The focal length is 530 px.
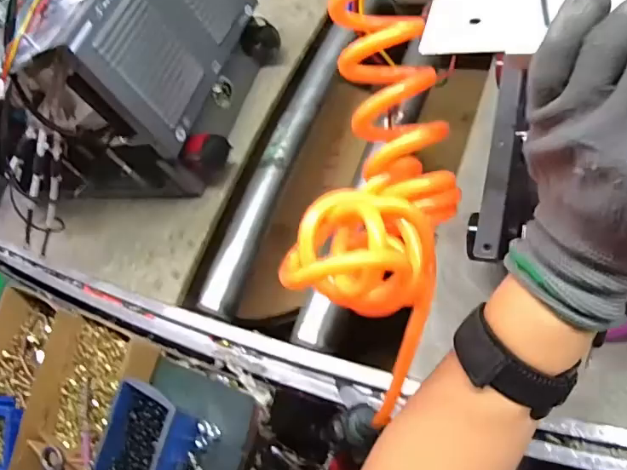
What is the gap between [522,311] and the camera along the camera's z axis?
233 millimetres

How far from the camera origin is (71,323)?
0.612 metres

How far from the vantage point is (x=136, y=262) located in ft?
2.272

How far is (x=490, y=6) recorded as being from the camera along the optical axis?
0.213m

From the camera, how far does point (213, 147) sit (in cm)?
64.2

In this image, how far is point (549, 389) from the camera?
0.235 meters

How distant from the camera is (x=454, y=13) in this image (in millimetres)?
219

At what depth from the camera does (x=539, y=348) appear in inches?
8.87

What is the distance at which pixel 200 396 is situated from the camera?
1.689 feet
